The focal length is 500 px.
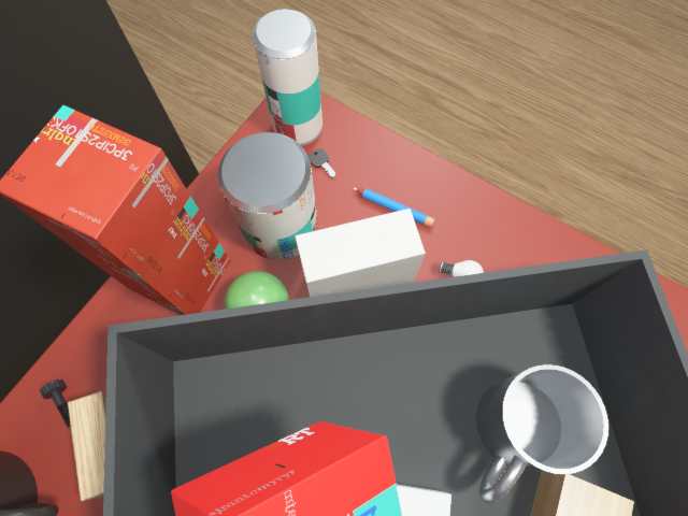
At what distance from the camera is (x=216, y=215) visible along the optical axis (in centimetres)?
50.0

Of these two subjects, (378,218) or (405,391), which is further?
(405,391)

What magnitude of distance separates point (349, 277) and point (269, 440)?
156 millimetres

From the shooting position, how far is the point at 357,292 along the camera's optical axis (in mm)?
345

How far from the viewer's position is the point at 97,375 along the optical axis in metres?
0.444

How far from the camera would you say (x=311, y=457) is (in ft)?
0.840

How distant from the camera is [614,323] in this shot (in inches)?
15.68

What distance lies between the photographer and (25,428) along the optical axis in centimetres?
42.9

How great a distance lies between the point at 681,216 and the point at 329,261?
1.291m

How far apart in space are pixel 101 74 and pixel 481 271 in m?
0.647

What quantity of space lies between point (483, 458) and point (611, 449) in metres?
0.108

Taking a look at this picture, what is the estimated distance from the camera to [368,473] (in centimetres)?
25.5

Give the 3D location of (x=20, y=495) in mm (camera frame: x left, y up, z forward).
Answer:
(252, -185, 389)

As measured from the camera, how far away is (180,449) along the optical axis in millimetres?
419

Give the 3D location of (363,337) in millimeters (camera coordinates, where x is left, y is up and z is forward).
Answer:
(-18, -72, 452)

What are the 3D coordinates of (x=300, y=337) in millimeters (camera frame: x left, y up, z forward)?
(37, -68, 427)

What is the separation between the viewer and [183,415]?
1.407 ft

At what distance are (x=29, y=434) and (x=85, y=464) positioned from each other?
0.082 metres

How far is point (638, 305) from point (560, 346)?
9.7 centimetres
